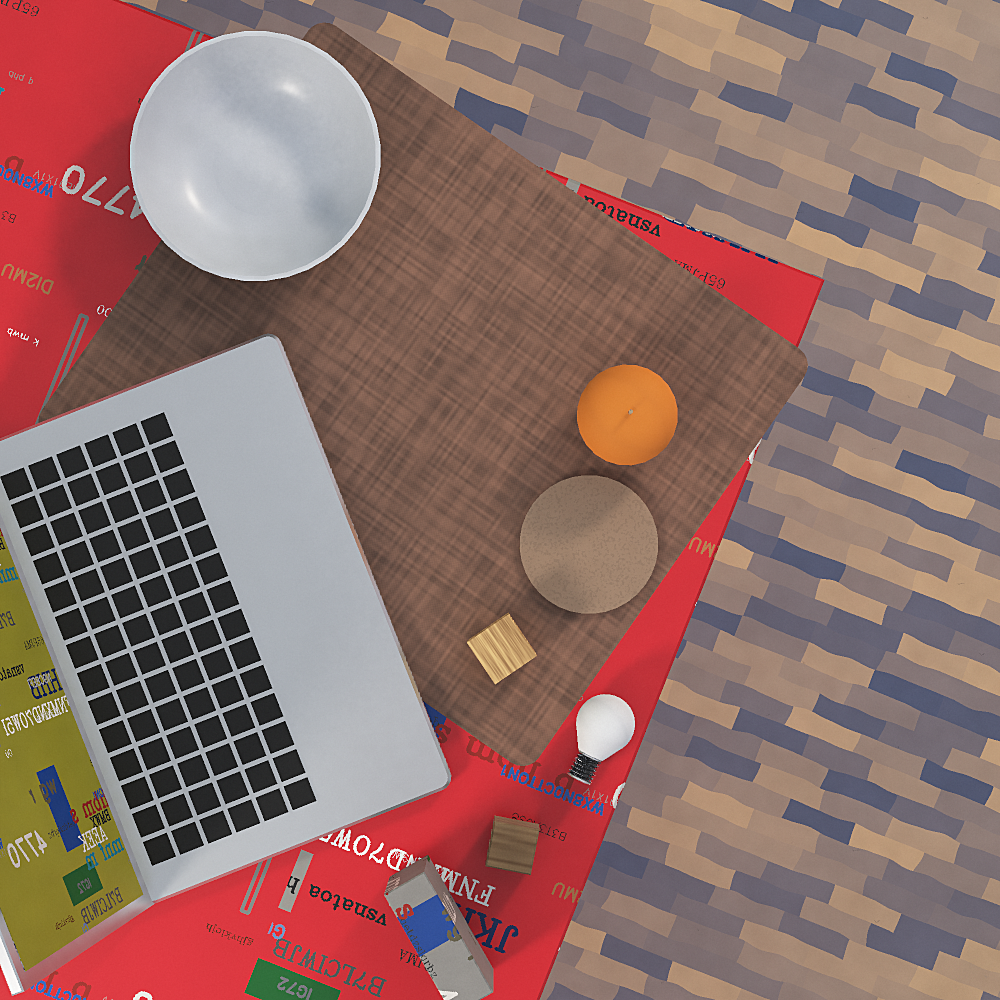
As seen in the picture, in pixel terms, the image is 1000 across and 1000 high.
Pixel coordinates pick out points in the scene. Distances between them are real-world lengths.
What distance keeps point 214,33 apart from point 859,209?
0.69 meters

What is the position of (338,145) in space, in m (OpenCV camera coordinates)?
(-0.102, -0.224, 1.373)

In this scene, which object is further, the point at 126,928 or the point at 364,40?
the point at 364,40

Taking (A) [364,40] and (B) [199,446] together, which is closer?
(B) [199,446]

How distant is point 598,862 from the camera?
7.326 feet

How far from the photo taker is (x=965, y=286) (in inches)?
88.29

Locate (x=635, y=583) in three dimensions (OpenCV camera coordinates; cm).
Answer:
(8.6, 5.3, 137.5)

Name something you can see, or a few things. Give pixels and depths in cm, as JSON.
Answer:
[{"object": "bulb", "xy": [600, 733], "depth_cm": 134.2}, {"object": "bowl", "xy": [255, 156], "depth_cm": 137.9}]

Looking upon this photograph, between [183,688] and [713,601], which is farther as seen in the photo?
[713,601]

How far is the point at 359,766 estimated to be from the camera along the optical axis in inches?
53.74

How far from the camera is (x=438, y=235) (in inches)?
54.42

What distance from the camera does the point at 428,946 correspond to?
4.281 ft

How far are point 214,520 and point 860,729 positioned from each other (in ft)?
3.45

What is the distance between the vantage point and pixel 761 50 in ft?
7.37

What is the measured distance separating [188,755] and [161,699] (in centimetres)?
3.9

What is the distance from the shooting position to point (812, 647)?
7.338 feet

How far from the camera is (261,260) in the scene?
1.36 meters

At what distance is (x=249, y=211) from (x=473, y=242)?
0.14 metres
